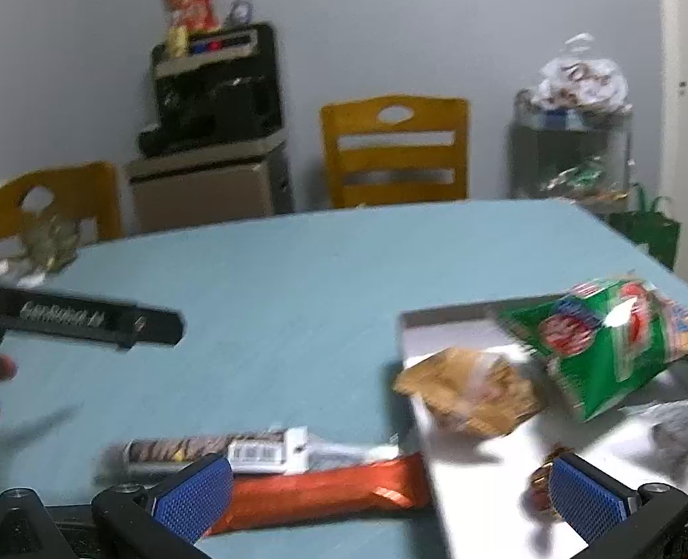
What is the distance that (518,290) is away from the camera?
43.8 centimetres

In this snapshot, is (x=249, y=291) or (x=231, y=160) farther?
(x=231, y=160)

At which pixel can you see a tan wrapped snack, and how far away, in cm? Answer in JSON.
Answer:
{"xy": [468, 393], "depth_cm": 23.9}

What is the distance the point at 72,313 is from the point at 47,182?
2.649ft

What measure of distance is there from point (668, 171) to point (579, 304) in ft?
5.446

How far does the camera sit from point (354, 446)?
264mm

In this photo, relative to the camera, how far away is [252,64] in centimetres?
139.3

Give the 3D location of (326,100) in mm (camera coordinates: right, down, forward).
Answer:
(-66, -571, 1503)

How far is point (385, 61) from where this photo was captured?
1443 millimetres

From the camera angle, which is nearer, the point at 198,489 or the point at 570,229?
the point at 198,489

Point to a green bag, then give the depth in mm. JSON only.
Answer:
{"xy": [603, 342], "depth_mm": 233}

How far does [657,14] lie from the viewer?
127.6 cm

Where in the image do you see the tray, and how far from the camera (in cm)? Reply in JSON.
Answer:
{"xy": [415, 322], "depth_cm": 33.8}

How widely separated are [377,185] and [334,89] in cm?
35.3

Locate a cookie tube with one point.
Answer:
[183,451]

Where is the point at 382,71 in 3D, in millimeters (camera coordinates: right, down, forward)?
(107, -657, 1455)

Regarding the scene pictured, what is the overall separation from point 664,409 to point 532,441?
3.04 inches

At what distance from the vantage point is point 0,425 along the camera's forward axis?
0.323 m

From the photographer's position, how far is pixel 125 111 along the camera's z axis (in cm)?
153.7

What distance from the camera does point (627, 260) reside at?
0.484 meters

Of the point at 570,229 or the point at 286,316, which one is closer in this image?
the point at 286,316

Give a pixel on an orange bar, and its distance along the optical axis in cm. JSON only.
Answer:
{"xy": [316, 492], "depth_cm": 22.2}
